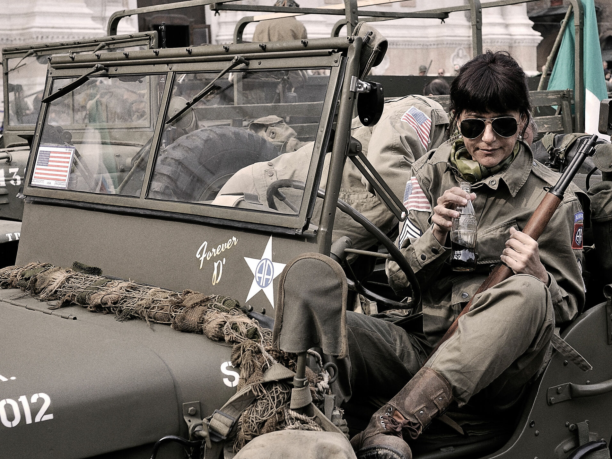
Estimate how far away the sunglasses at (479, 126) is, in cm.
281.4
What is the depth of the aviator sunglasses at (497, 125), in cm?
281.4
